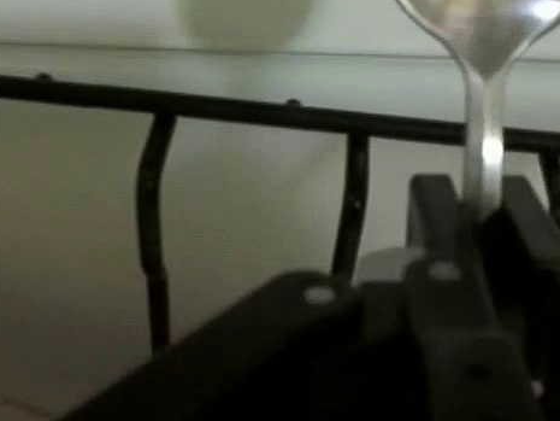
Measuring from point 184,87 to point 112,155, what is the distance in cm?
3.1

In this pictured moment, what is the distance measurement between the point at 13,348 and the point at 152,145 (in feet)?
0.384

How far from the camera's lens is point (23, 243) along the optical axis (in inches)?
11.59

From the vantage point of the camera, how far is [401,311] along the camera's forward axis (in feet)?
0.400

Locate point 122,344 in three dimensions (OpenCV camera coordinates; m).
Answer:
(-0.056, 0.047, 0.323)

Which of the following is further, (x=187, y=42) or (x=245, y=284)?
(x=245, y=284)

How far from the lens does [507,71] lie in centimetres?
15.9

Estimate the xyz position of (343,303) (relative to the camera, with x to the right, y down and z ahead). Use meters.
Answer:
(0.009, 0.012, 0.120)

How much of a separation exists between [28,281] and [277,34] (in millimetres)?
122

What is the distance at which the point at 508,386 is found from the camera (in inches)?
3.77

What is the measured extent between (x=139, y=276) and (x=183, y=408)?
20.5cm

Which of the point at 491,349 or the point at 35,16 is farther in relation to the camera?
the point at 35,16

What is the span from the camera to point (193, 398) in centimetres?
10.1

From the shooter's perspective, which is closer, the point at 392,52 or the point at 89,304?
the point at 392,52

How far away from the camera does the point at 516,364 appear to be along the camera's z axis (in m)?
0.100

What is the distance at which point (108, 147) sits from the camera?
0.886ft

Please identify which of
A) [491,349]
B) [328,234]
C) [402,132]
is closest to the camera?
[491,349]

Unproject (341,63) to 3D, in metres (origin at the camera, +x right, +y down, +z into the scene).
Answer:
(0.019, -0.044, 0.264)

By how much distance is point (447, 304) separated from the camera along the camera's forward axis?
0.395 feet

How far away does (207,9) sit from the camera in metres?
0.258

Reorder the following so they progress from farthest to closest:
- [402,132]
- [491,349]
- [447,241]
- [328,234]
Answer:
[328,234], [402,132], [447,241], [491,349]

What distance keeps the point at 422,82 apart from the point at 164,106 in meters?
0.077

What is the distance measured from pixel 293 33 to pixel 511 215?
0.128m
